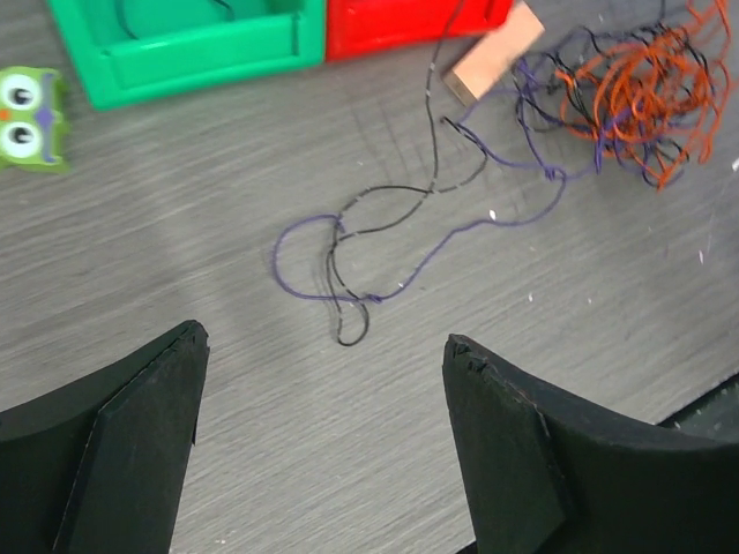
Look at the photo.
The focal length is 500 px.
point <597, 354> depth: 36 cm
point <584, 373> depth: 36 cm
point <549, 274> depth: 35 cm
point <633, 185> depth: 38 cm
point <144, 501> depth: 10 cm
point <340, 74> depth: 30 cm
